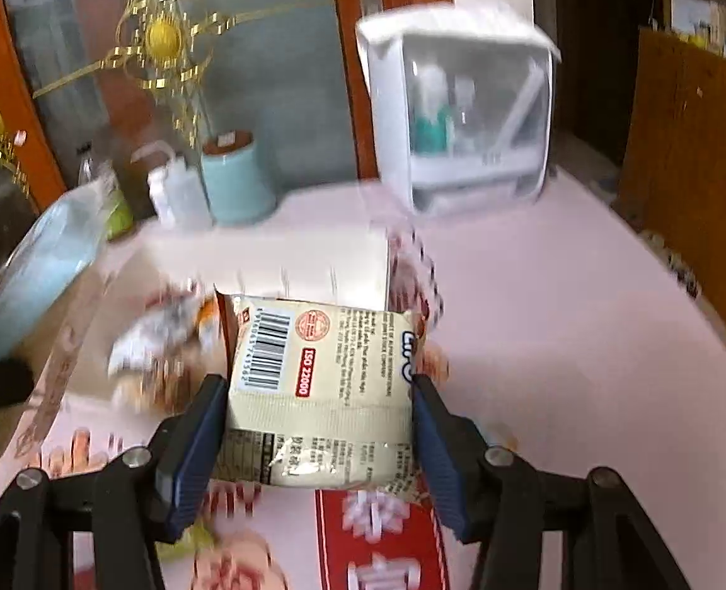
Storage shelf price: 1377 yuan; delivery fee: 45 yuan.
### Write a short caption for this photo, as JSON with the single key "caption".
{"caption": "A two-fingered gripper over a pink table with household items"}

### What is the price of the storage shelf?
1377 yuan

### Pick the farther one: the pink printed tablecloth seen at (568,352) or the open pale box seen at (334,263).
open pale box

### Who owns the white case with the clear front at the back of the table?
Can't tell from the photo.

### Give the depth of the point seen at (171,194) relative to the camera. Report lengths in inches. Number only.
21.1

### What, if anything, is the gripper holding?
It is holding a small cream-coloured packet with a barcode on it.

